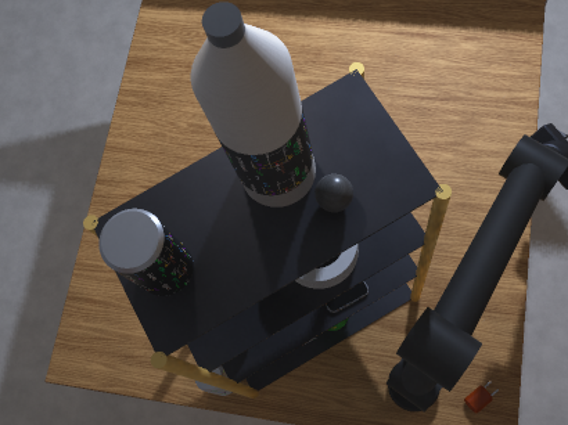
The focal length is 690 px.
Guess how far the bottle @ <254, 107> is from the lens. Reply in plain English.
Its depth is about 569 millimeters.
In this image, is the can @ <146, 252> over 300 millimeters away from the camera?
Yes.
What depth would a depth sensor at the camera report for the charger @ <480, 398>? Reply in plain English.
It's about 1264 millimeters away.
